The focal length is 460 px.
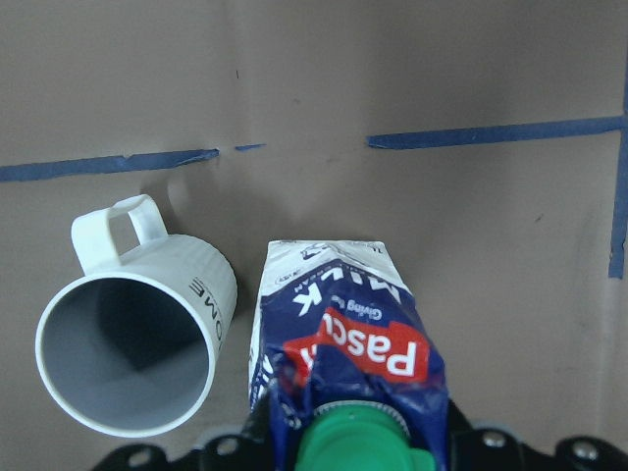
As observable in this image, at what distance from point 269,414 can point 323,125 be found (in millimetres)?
195

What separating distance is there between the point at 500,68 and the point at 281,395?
0.243m

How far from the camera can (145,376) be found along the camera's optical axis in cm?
26.0

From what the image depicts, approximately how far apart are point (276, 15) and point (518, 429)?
331mm

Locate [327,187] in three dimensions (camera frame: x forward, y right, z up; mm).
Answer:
(290, 8, 31)

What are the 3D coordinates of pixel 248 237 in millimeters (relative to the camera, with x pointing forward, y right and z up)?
(296, -43, -1)

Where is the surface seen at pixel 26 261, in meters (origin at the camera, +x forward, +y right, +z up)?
(0.295, -0.187, -0.016)

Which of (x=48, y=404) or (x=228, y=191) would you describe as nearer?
(x=228, y=191)

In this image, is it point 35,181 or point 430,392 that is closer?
point 430,392

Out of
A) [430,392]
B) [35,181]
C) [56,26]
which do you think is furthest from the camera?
[35,181]

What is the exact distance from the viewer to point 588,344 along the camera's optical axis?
0.322m

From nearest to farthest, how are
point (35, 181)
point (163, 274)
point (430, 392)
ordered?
point (430, 392), point (163, 274), point (35, 181)

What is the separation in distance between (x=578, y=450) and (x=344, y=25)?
24.3 centimetres

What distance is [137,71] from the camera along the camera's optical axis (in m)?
0.270

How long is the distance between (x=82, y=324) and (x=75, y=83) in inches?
5.60

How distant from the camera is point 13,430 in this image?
32.5cm

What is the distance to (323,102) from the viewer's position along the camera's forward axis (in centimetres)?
27.8

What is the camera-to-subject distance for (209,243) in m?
0.296

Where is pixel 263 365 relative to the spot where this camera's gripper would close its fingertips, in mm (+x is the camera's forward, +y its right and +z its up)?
(-16, -29, 17)

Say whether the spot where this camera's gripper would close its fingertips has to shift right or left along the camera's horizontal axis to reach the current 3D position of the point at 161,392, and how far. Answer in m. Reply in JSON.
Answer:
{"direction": "left", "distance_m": 0.095}

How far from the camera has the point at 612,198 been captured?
0.977 ft

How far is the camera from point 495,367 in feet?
1.063

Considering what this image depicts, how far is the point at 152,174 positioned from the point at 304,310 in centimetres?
17.3

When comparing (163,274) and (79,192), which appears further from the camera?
(79,192)

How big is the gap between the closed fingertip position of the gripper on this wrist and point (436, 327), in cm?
17.0

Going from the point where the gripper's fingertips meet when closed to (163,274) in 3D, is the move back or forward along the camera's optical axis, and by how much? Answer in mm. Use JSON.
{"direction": "forward", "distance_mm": 52}

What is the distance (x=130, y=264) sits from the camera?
0.212 metres
